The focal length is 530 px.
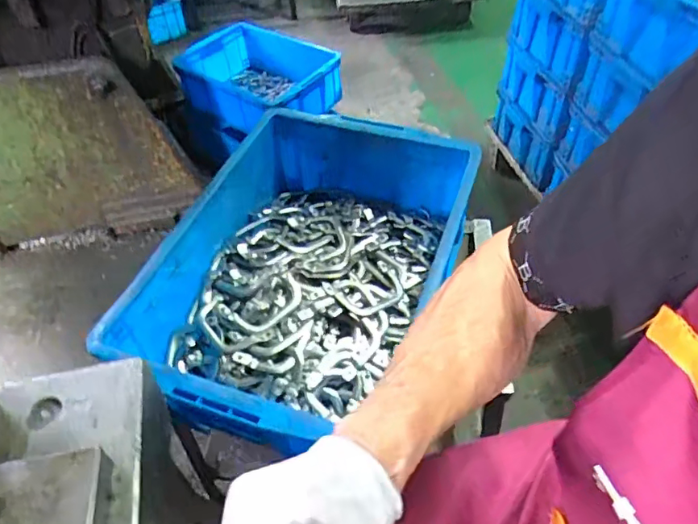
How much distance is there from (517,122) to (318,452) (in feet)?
4.429

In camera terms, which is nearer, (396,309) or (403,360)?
(403,360)

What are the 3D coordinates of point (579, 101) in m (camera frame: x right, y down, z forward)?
(0.535, -0.371, 1.233)

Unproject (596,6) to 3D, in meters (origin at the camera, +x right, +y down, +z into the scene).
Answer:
(0.506, -0.521, 1.087)

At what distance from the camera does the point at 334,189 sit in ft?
2.986

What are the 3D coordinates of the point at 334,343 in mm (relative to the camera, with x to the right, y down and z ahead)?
(-19, 108, 702)

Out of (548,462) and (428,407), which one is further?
(548,462)

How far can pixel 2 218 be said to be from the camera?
1617 millimetres

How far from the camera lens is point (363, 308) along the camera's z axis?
0.720 metres

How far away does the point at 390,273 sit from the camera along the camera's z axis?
762 millimetres

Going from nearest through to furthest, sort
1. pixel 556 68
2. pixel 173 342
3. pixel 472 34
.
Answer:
1. pixel 173 342
2. pixel 556 68
3. pixel 472 34

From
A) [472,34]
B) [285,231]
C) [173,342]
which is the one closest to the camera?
[173,342]

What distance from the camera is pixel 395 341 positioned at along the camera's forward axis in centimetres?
71.5

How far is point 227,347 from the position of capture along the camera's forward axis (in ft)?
2.285

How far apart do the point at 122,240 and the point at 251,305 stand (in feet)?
3.791

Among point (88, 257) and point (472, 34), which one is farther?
point (472, 34)

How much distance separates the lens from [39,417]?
1.468 ft

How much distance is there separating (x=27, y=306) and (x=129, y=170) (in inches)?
19.50

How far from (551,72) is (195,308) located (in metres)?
1.033

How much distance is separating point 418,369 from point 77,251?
159.4 centimetres

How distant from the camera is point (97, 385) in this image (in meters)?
0.465

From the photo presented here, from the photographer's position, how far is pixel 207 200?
2.458 ft

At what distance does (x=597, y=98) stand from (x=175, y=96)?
1225mm
